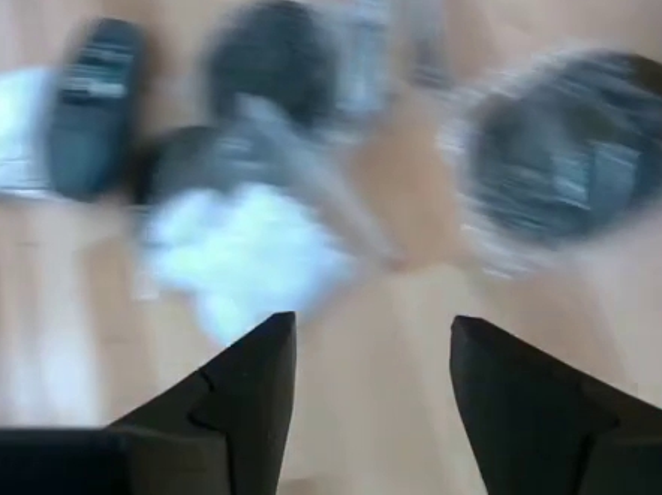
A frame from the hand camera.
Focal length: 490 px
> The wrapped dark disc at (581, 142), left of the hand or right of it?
Right.
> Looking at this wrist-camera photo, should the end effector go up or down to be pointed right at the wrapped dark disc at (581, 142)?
Up.
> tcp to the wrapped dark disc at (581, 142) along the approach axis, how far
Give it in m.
0.116 m.
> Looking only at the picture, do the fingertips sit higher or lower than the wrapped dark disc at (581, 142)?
Lower.
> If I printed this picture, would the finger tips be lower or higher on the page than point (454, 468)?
Higher.
